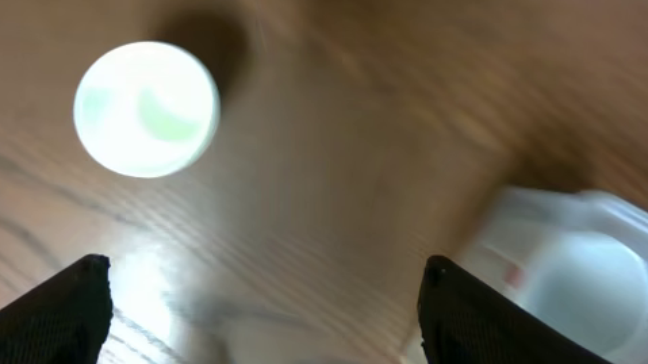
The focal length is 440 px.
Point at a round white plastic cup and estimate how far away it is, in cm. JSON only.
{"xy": [145, 111], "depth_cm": 31.2}
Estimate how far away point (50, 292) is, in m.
0.076
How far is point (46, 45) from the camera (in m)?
0.323
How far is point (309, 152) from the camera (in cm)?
33.1
